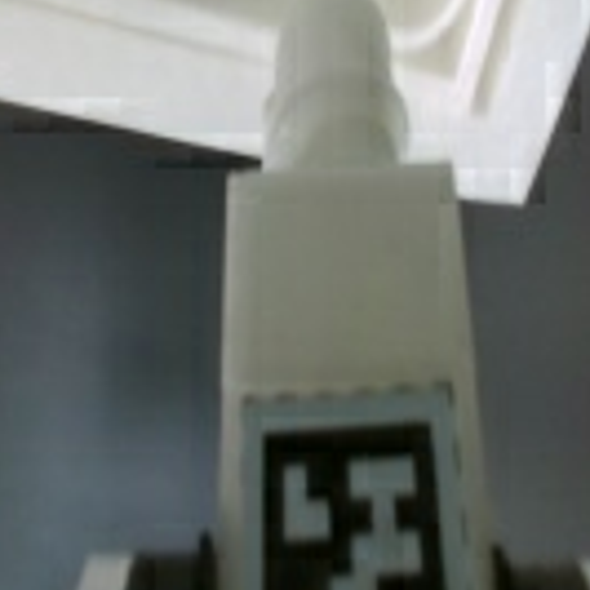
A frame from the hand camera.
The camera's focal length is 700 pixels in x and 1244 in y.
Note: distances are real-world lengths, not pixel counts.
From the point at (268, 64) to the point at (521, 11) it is seven centimetres.
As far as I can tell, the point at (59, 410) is thirty-one centimetres from the camera.
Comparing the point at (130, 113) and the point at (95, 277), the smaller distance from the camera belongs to the point at (130, 113).
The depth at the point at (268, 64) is nineteen centimetres.
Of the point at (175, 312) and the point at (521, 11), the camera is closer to the point at (521, 11).
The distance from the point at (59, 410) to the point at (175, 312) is seven centimetres.
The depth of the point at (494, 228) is twenty-six centimetres.
